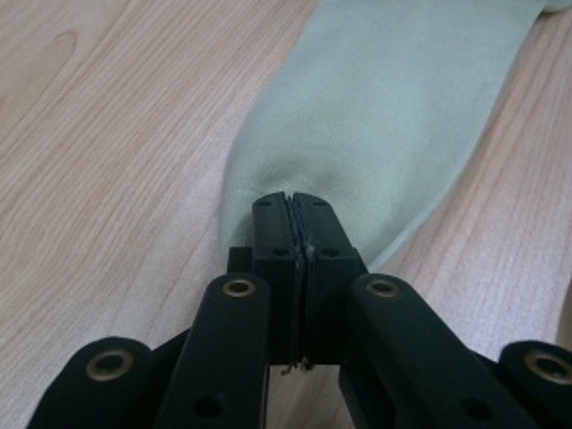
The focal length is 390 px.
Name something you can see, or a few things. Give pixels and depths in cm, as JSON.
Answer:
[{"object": "pale green sock", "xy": [392, 108], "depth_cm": 12.0}]

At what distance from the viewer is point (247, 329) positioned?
6.1cm

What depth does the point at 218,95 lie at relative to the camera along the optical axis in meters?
0.14

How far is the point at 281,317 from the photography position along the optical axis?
0.08m

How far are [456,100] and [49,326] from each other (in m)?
0.14

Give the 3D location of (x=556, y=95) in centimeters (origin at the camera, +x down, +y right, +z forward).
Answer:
(-4.0, 9.2, 14.0)

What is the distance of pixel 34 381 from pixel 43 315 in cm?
1.8

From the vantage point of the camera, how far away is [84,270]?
11.2 cm

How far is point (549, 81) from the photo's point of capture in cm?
14.3

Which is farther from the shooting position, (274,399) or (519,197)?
(519,197)

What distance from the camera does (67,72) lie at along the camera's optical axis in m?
0.15

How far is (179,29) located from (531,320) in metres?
0.16

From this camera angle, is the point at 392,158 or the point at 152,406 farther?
the point at 392,158

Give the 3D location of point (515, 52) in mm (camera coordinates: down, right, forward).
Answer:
(-58, 82, 147)

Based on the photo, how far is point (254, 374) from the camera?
2.07 inches

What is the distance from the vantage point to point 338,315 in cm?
7.8

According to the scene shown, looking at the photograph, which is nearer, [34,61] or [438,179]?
[438,179]

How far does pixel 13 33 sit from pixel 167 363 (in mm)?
177
